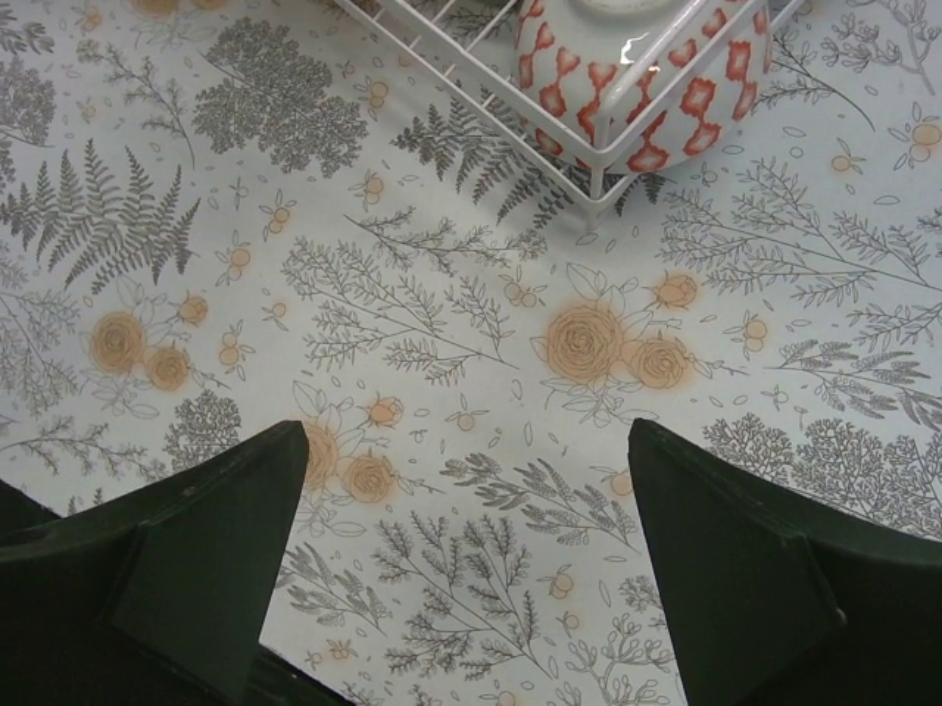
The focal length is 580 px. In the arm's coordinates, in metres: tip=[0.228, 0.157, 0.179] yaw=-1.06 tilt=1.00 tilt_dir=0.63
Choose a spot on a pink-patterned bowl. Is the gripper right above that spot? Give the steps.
Pink-patterned bowl: at (577, 44)
Where the gripper would land: (530, 428)
Error right in the image ≈ 0.030 m
Error up in the image ≈ 0.153 m
Image right, in the arm's axes = (cos(yaw), sin(yaw)) = (cos(-1.06), sin(-1.06)) = (0.489, -0.872)
Image up, in the arm's axes = (-sin(yaw), cos(yaw)) = (0.872, 0.489)
Move = error right × image right + error up × image up = 0.030 × (0.489, -0.872) + 0.153 × (0.872, 0.489) = (0.148, 0.049) m
New position = tip + move = (0.228, 0.157) + (0.148, 0.049) = (0.376, 0.206) m
Length of the move = √(0.148² + 0.049²) = 0.156 m
Lined up (within 0.02 m)? 0.156 ≥ 0.02, so no
